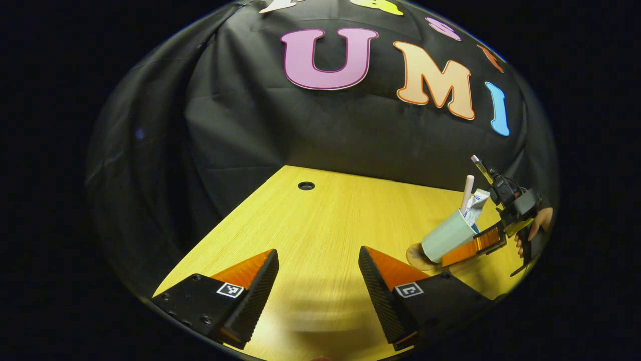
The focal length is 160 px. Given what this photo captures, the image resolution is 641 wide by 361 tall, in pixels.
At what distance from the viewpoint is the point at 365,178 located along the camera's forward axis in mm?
555

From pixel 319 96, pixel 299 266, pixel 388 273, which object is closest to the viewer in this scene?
pixel 388 273

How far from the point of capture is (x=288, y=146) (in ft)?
1.773

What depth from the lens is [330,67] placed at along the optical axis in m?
0.360

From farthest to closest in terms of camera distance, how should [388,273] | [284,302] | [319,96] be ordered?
[319,96]
[284,302]
[388,273]

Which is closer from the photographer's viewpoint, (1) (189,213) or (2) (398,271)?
(2) (398,271)

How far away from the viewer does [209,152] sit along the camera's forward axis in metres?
0.514

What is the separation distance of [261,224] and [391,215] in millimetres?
305

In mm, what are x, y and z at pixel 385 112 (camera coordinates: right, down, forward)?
(204, -252, 427)

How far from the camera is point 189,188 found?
507 mm

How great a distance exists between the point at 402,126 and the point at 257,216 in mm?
515

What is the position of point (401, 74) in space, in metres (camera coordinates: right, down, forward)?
(0.250, -0.377, 0.333)

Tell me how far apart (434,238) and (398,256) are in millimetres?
80

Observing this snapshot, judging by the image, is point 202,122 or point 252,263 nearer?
point 252,263

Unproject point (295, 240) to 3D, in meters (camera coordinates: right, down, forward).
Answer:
(-0.045, 0.121, 0.277)

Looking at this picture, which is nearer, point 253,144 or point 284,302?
point 284,302

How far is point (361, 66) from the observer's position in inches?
13.42

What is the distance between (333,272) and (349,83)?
1.739 ft

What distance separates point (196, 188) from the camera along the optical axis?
21.22 inches

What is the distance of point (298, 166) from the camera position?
583 mm

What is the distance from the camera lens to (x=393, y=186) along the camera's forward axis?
0.515 meters

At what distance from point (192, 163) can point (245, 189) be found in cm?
27.2

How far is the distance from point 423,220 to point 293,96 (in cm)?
56.2
